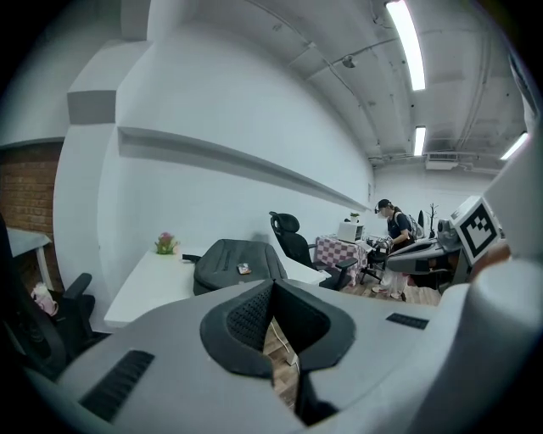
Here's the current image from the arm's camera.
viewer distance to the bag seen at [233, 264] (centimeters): 50
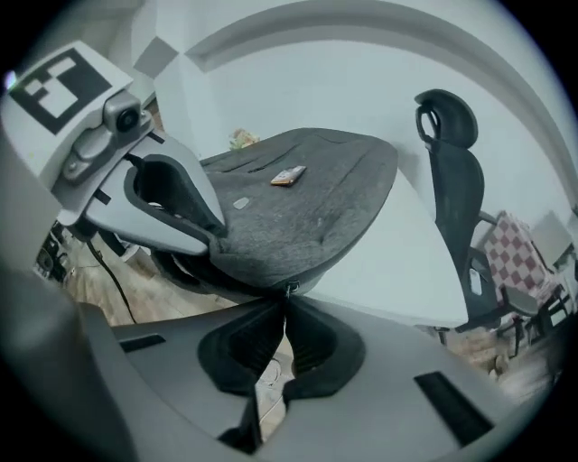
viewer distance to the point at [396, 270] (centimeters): 13
